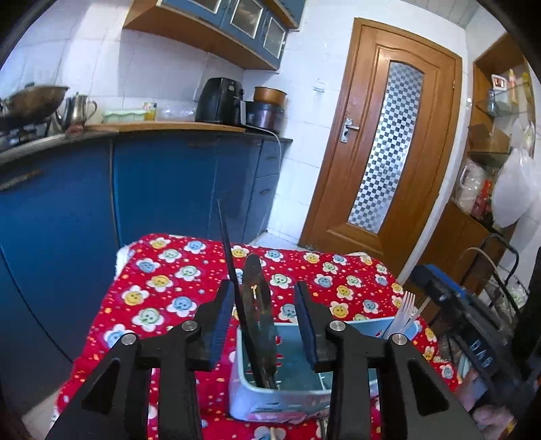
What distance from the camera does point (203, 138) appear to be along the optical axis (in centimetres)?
69.6

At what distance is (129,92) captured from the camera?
0.690 meters

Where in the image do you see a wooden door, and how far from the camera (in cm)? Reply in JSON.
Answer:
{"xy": [382, 142], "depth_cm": 115.5}

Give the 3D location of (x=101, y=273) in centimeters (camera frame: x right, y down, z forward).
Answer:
(-51.4, 13.1, 49.7)

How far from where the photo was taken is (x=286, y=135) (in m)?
1.424

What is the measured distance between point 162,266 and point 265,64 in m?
1.487

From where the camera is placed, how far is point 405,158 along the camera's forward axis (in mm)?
1117

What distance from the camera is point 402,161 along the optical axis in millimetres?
1136

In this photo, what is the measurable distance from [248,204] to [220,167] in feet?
1.432

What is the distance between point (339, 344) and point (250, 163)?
3.660ft

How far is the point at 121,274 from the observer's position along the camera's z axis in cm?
28.0

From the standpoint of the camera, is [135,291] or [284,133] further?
[284,133]

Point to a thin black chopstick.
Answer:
(230, 267)

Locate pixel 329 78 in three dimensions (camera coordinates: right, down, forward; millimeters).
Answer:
(443, -1073, 1127)

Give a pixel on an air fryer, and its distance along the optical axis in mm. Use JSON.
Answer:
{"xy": [220, 102], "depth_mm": 926}

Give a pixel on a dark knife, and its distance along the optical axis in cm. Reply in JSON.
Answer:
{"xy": [259, 318], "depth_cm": 13.8}

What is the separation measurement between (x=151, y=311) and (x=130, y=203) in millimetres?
429

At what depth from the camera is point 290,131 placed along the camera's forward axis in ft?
4.594

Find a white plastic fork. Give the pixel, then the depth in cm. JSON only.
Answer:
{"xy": [406, 310], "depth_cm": 18.0}

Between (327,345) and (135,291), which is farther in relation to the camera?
(135,291)

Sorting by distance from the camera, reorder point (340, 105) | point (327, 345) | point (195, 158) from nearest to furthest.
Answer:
1. point (327, 345)
2. point (195, 158)
3. point (340, 105)

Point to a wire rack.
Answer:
[490, 288]

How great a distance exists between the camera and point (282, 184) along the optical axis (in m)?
1.579
